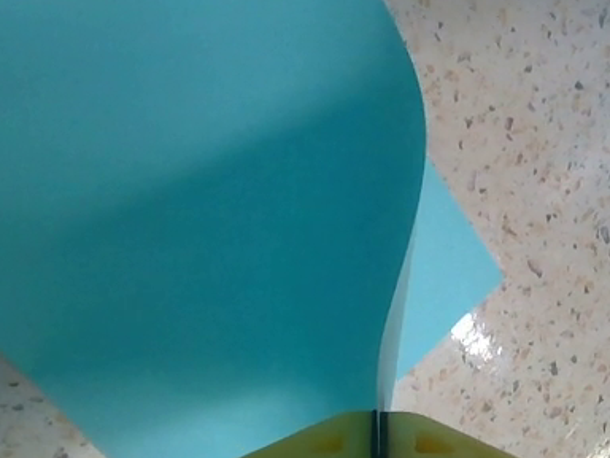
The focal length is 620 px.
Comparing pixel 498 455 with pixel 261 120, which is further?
pixel 261 120

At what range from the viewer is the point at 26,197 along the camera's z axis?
0.13 m

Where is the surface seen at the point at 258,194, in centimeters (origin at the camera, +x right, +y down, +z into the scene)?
(-1.0, -0.8, 14.0)

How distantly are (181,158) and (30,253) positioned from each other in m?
0.04

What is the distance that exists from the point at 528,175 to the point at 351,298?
0.06 meters

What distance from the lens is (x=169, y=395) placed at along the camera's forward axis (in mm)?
137

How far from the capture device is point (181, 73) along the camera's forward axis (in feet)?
0.44

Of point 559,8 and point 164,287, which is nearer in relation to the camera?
point 164,287

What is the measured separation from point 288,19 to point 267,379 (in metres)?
0.08

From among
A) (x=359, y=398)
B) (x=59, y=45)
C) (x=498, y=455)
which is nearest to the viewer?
(x=498, y=455)

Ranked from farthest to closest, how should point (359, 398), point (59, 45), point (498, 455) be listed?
point (359, 398) → point (59, 45) → point (498, 455)

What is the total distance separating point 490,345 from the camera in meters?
0.16

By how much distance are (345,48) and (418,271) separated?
2.25 inches

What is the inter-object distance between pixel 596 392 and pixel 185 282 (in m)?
0.12

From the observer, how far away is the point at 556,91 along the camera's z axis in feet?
0.54

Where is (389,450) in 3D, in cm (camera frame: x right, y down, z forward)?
(1.1, 2.8, 7.7)

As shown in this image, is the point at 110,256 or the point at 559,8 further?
the point at 559,8

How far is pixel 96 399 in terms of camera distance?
133mm

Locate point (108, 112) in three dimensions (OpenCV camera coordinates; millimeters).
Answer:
(-40, -24, 130)

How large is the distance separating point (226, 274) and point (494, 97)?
8.2cm

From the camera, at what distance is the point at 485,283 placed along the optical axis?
16.1 centimetres

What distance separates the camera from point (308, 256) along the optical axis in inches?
5.68

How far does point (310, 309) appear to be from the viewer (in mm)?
145
